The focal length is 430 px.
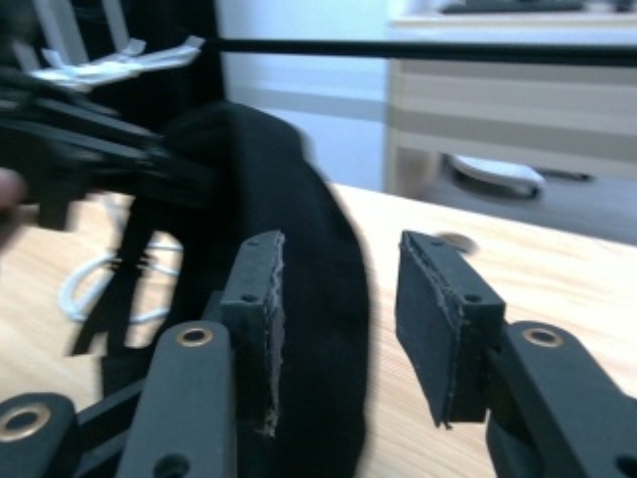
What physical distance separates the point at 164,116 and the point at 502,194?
4.364ft

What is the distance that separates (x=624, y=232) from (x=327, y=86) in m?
1.088

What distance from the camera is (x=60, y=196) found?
0.171m

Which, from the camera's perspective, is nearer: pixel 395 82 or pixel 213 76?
pixel 395 82

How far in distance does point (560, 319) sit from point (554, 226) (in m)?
1.290

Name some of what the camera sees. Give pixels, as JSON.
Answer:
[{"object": "cap", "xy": [281, 180]}]

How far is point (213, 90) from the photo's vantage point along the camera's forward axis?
1.634 m

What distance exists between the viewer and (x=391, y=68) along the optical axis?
4.394 ft

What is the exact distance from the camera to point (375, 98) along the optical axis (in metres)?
1.390

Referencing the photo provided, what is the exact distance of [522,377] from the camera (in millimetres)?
63

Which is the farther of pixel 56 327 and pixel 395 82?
pixel 395 82

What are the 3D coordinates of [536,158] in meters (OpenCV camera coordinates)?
(0.643, -0.239, 1.296)

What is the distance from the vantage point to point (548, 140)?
4.108ft

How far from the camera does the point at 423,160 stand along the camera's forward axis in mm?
1722

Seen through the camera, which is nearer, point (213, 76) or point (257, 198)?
point (257, 198)

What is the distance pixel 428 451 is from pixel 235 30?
158.0cm

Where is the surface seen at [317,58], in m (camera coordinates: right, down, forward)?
(-0.004, -0.594, 1.422)

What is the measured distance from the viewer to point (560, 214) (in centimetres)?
156.8
